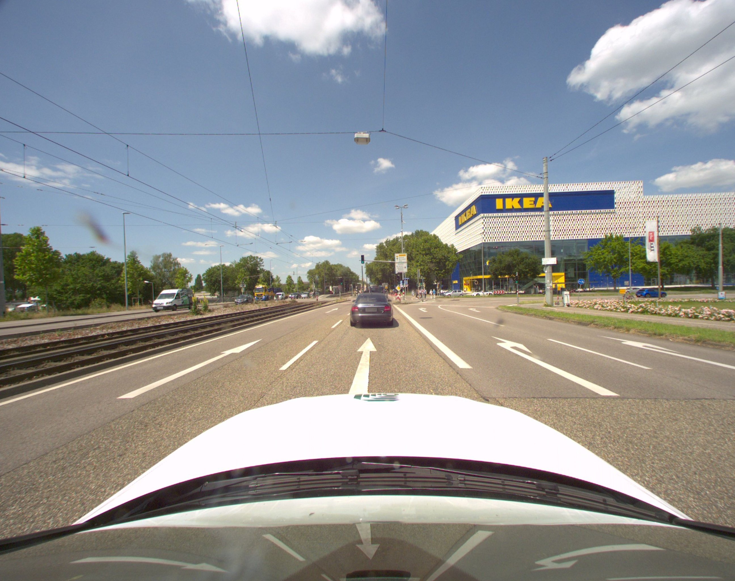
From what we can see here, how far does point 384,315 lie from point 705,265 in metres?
95.1

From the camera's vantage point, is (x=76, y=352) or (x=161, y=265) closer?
(x=76, y=352)

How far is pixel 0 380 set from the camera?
202 inches

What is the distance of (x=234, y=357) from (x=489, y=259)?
72.1 meters

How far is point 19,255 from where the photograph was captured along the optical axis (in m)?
23.9

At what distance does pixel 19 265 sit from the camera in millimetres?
24534

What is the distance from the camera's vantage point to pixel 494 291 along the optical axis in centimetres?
5224

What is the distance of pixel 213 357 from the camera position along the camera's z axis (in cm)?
653

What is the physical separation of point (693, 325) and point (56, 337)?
77.3ft

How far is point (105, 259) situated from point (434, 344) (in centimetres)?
10322

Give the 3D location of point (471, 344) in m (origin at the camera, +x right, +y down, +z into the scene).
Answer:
(2.70, 1.50, 7.46)

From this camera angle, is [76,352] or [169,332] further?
[169,332]

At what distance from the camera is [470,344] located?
294 inches

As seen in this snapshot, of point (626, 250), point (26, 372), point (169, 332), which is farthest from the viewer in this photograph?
point (626, 250)

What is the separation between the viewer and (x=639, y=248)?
65732 mm

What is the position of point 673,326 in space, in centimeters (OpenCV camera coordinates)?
(972, 119, 889)

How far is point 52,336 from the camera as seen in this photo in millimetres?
10999

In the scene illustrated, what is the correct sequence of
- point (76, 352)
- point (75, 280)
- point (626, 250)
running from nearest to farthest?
1. point (76, 352)
2. point (75, 280)
3. point (626, 250)

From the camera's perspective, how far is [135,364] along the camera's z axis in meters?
5.99

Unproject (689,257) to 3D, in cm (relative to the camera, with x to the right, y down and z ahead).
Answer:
(7269, -714, 6304)

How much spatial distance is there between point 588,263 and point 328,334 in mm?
81409

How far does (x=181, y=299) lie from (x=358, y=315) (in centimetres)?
3131

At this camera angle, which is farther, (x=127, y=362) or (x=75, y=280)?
(x=75, y=280)
